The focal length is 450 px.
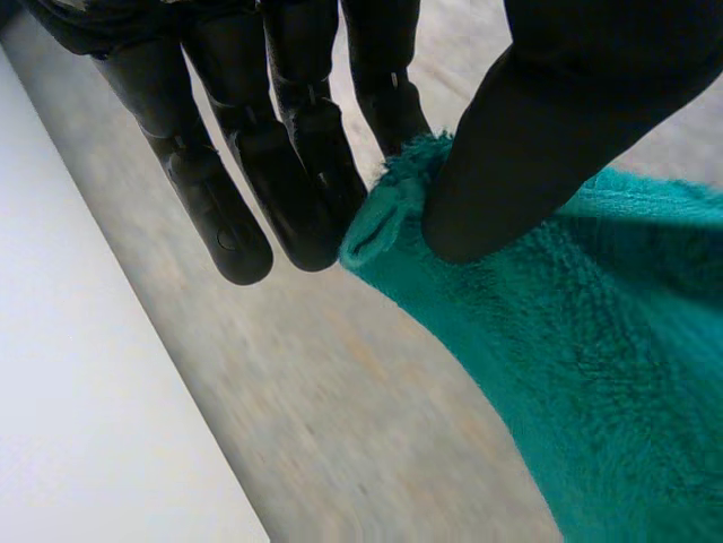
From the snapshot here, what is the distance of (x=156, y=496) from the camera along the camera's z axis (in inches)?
19.24

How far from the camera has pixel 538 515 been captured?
0.448 metres

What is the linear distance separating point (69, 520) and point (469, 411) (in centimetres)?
40.9

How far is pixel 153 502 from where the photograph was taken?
1.574 ft

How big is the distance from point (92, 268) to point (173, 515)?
1.217ft

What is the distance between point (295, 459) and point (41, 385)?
293mm

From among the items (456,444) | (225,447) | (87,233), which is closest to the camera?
(456,444)

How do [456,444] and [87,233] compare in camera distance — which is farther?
[87,233]

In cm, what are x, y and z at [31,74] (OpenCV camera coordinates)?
(-73.4, -44.6, 97.4)

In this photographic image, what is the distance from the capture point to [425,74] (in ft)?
2.164

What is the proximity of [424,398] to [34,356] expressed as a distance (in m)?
0.438

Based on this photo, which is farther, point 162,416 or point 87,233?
point 87,233

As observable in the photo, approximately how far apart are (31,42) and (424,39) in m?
0.931

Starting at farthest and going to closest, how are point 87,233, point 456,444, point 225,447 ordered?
point 87,233 → point 225,447 → point 456,444

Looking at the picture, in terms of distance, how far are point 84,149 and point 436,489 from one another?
0.863m

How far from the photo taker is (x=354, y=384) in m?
0.551

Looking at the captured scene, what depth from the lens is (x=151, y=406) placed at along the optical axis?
56.5 centimetres

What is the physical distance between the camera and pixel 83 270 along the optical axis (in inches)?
24.85

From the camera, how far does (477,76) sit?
24.70 inches

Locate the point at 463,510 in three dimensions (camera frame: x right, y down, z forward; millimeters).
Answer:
(108, 251, 470)

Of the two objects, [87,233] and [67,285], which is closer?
[67,285]

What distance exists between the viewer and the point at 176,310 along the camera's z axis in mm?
671

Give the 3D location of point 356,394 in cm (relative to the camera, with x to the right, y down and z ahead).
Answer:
(-0.8, 14.6, 54.6)
